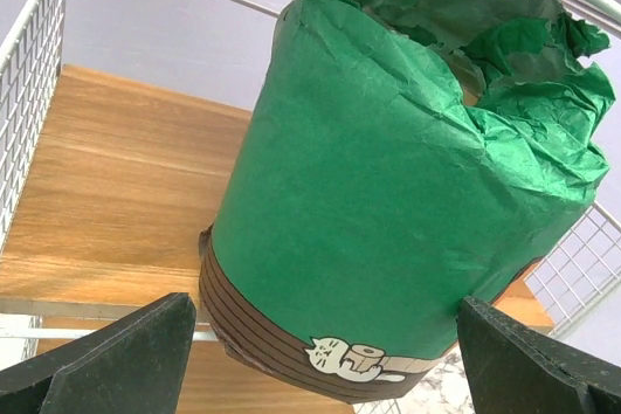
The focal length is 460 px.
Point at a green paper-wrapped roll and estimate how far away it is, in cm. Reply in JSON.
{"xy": [385, 199], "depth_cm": 12.2}
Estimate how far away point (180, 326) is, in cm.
14.0
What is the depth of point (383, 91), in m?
0.113
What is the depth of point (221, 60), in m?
0.407
